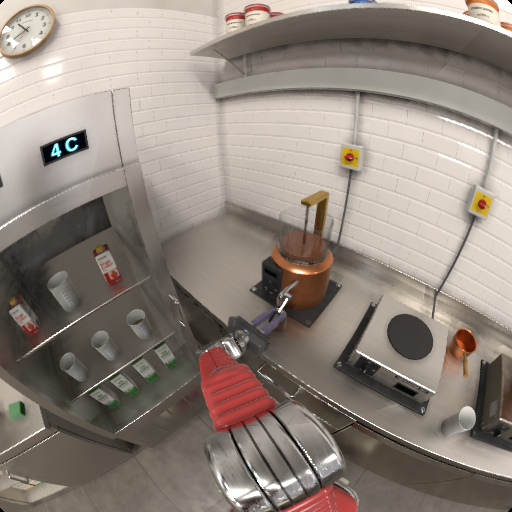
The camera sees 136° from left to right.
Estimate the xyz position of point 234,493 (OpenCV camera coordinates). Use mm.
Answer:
(-16, 171, 87)

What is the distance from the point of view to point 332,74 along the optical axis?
639 millimetres

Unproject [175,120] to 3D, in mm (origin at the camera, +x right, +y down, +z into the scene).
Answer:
(-466, -785, 1024)

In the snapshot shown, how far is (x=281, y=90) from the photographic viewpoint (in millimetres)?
872

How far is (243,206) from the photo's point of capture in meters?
1.494

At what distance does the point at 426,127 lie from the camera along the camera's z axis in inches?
21.26

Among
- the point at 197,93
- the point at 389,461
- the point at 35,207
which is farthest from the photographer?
the point at 197,93

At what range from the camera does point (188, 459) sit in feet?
2.993

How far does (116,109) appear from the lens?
0.331 meters

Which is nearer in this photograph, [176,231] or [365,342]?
[365,342]

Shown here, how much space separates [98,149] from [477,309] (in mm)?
1518

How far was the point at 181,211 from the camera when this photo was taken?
134.1cm

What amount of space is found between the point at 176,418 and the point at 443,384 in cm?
140.1

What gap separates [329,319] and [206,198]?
111.9 cm

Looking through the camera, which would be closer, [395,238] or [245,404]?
[245,404]

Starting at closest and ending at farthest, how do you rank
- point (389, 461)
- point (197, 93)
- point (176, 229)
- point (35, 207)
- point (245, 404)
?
point (245, 404) → point (35, 207) → point (389, 461) → point (197, 93) → point (176, 229)

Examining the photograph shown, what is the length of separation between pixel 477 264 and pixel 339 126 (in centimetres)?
87.7

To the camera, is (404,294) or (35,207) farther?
(404,294)

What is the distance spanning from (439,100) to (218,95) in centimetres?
119.6

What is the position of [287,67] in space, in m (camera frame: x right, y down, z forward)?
(0.156, -0.931, 0.775)

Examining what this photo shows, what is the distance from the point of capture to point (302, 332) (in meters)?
0.777

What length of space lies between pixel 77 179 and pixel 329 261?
0.828 metres

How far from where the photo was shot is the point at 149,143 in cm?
98.0
